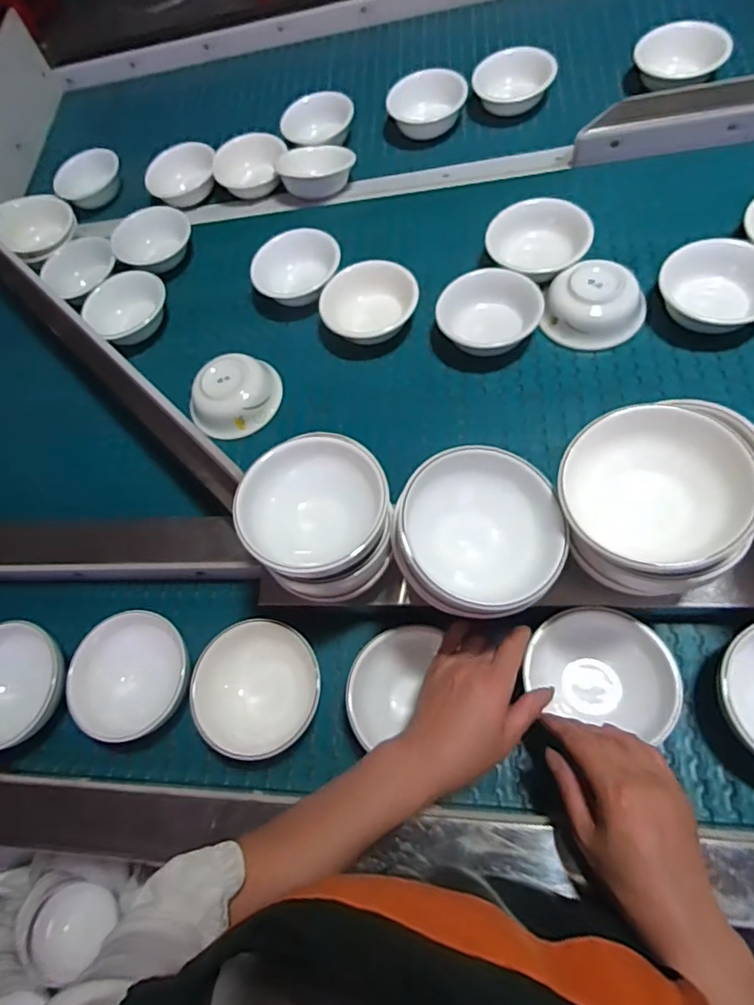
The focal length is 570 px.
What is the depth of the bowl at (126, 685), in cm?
54.8
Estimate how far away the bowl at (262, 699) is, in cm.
51.8
